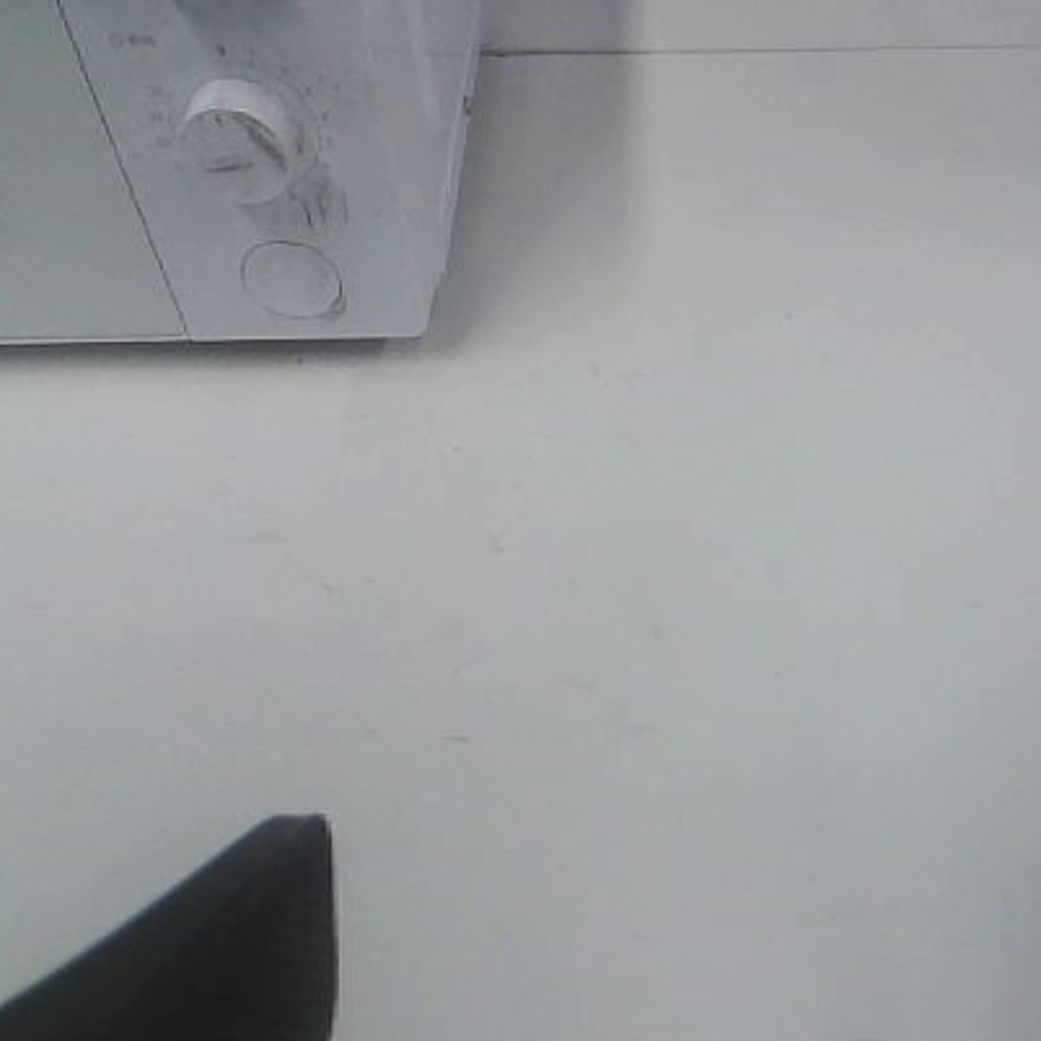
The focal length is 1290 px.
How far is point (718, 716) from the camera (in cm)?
41.9
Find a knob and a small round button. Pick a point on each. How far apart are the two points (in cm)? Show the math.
Knob: at (242, 135), depth ~ 42.3 cm
Small round button: at (293, 283), depth ~ 49.0 cm
Difference across the image ~ 3.3 cm
Depth difference = 49.0 - 42.3 = 6.7 cm
Straight-line distance = sqrt(difference across the image**2 + depth difference**2) = sqrt(3.3**2 + 6.7**2) = 7.5 cm
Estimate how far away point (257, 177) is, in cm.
43.5
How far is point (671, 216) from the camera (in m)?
0.593
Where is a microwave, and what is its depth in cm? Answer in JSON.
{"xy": [117, 169], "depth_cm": 45.1}
